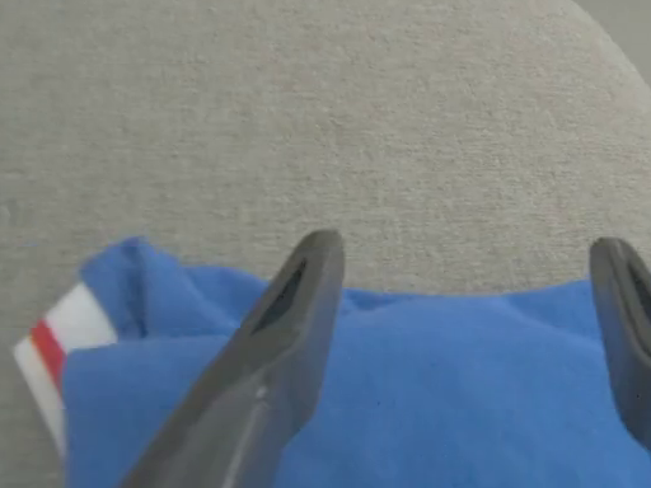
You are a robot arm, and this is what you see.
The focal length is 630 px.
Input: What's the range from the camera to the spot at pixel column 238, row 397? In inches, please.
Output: roughly 3.1 in
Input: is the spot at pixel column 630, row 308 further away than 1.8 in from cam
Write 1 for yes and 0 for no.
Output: 1
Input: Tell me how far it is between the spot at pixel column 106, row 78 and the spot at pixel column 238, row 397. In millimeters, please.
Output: roughly 173 mm
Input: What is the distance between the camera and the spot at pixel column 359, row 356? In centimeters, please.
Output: roughly 14.3 cm
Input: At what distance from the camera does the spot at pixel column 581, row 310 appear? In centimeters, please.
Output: roughly 16.8 cm
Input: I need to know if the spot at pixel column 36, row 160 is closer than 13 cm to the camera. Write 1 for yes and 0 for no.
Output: 0
